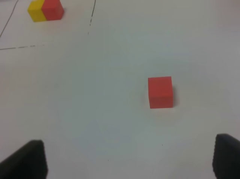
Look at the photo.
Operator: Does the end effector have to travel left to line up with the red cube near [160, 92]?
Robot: No
